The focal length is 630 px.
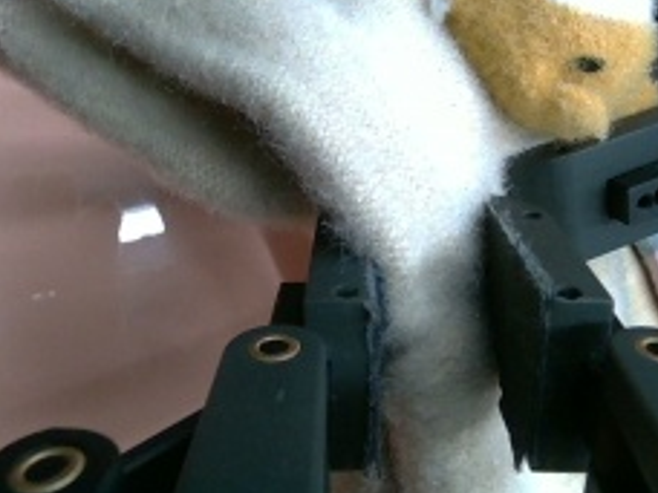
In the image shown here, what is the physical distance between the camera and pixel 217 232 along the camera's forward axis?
0.26 m

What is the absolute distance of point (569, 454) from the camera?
72 millimetres

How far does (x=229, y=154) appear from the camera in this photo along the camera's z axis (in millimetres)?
107

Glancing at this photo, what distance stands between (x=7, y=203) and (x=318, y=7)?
160mm

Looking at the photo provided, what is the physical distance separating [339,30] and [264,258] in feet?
0.55

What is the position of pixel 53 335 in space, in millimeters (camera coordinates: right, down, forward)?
(-89, 29, 213)

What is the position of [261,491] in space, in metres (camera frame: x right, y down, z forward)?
(-0.005, 0.018, 0.049)

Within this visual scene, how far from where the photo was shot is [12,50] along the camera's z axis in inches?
4.13

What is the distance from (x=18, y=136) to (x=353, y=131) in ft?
0.62

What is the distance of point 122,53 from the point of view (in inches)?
4.33

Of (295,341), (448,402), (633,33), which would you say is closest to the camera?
(295,341)

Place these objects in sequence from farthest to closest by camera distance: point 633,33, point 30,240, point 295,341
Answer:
point 30,240 > point 633,33 > point 295,341

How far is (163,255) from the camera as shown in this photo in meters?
0.24

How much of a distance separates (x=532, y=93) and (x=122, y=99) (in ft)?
0.24

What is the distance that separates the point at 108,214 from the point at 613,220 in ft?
0.59

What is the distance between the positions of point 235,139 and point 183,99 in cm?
1.1

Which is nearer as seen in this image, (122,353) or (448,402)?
(448,402)

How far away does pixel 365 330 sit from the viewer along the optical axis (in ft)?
0.24

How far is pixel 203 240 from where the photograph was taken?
0.25 metres

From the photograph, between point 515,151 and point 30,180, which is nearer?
point 515,151

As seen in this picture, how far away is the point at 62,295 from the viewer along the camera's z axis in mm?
219

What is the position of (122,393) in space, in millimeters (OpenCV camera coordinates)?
(-68, 49, 218)
